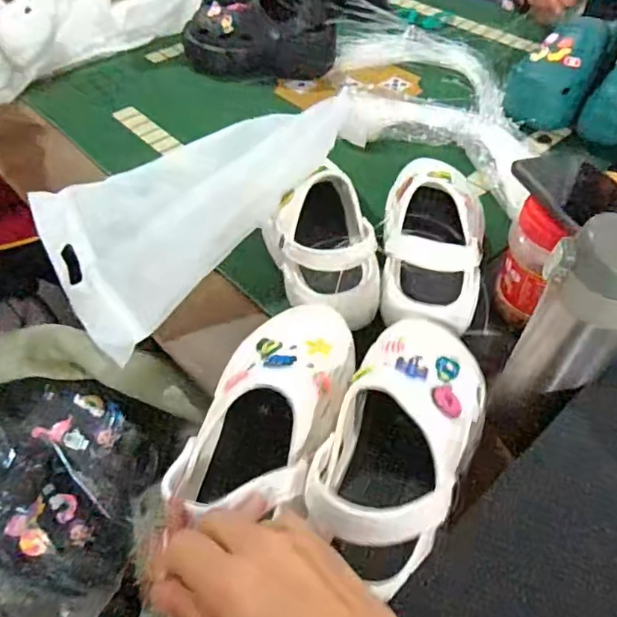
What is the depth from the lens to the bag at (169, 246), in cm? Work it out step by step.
Edge pixels: (32, 215), (350, 107)
Real size parallel to the image plane ≈ 41.7 cm
Apparent size = sqrt((350 - 32)^2 + (215 - 107)^2) = 336 px
Focal length ≈ 560 px
Distance from the camera = focal length * real size / apparent size = 560 * 41.7 / 336 = 69.5 cm
